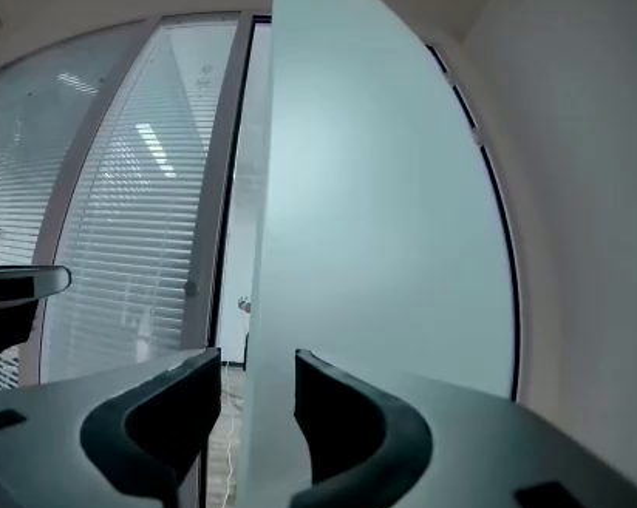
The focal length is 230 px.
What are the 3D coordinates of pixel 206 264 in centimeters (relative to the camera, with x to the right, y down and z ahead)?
(-24.0, 2.7, 46.4)

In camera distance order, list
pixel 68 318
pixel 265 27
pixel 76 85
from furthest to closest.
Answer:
pixel 265 27
pixel 76 85
pixel 68 318

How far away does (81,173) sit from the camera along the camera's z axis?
412mm

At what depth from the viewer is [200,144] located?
530 mm

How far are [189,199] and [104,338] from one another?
0.400 metres

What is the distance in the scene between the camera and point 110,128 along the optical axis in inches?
18.20

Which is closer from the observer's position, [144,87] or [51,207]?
[51,207]

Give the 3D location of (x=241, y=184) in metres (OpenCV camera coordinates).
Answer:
(-0.191, -0.179, 0.553)

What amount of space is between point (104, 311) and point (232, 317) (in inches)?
12.35

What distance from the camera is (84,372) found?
34.6cm

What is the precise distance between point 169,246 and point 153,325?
18.7cm

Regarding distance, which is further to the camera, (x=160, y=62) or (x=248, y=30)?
(x=248, y=30)

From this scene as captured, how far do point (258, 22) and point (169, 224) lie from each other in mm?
1022

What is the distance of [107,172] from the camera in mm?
444

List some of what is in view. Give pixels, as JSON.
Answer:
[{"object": "tall frosted glass door", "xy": [385, 193]}]

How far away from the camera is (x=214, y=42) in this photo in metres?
0.632

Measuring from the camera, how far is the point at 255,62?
0.664 m

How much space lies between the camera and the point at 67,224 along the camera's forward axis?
38.2 centimetres
